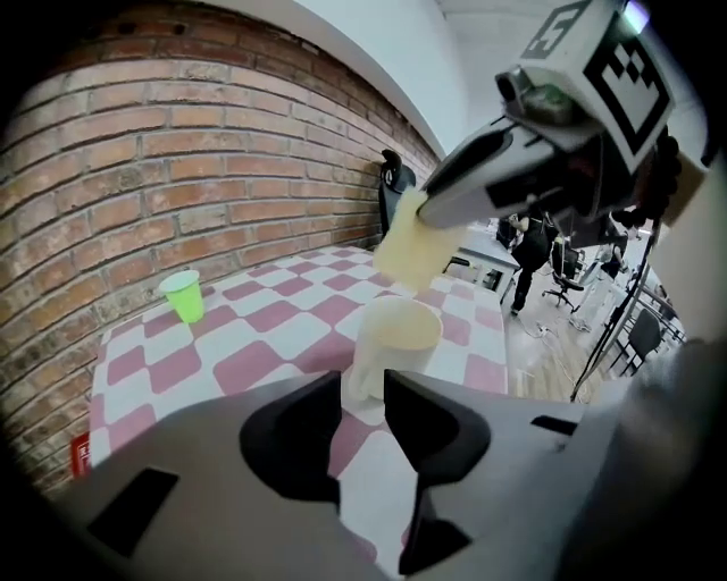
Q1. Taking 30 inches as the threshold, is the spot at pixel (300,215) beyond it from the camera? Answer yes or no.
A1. no

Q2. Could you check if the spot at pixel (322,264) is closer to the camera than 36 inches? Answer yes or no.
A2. yes

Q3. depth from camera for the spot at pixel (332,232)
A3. 26.1 inches.

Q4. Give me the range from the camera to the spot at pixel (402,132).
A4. It's roughly 31.3 inches from the lens.

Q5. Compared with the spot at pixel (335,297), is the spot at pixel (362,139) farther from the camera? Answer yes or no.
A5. yes

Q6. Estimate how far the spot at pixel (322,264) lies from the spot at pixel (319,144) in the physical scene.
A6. My estimate is 16.0 inches.

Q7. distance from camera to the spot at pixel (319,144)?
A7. Close to 18.1 inches.

